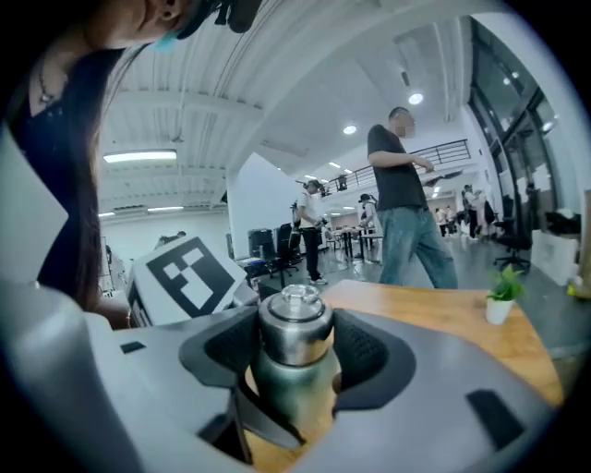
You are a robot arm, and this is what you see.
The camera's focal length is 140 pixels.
Question: What's the depth of the person @ [406, 203] in this frame (centimetres)? Just the number.
Answer: 66.4

Question: Does the surface at [398, 139] fall at a range of less than 40 cm from the camera?
Answer: no

Question: What distance is the surface at [381, 156] from the camera at (centimetres)? Just the number.
Answer: 69.1

Question: At what distance from the camera does the surface at [283, 350] appear (centimetres)? Just the number.
Answer: 6.8

Question: Between the surface at [371, 204] and the surface at [264, 329], what's closest to the camera?
Answer: surface at [264, 329]

